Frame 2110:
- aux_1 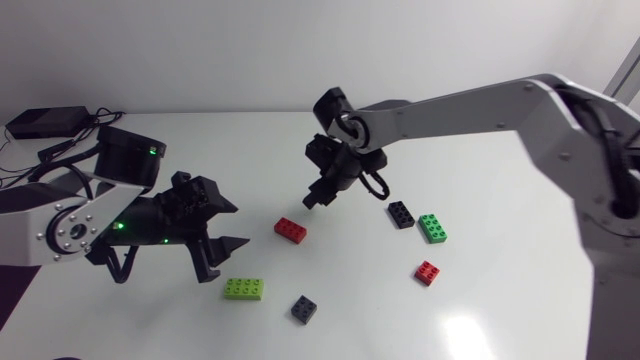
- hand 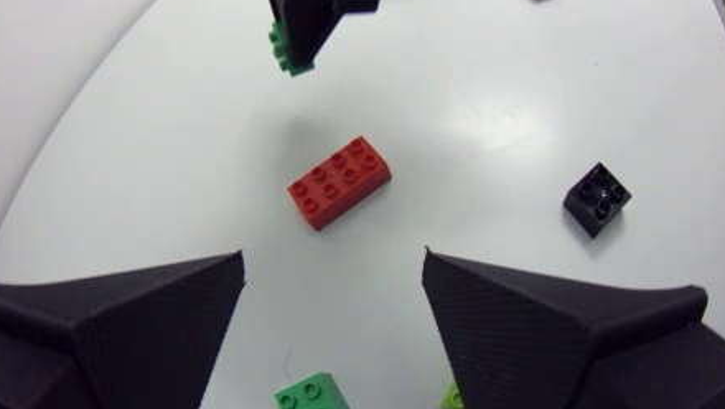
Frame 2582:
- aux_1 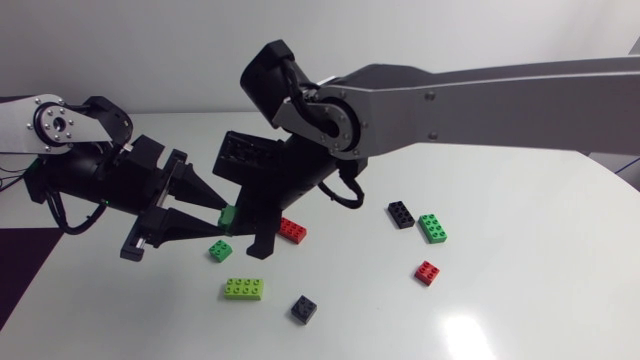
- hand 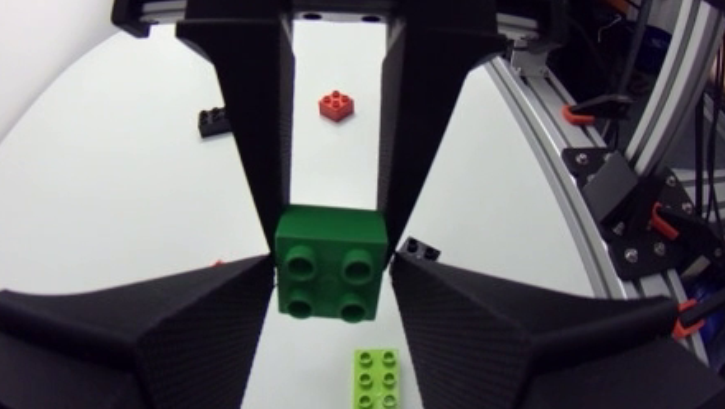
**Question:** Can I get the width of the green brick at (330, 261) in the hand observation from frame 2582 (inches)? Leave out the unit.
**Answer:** 1.2

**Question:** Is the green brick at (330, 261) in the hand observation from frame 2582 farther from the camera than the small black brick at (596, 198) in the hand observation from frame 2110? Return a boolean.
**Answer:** False

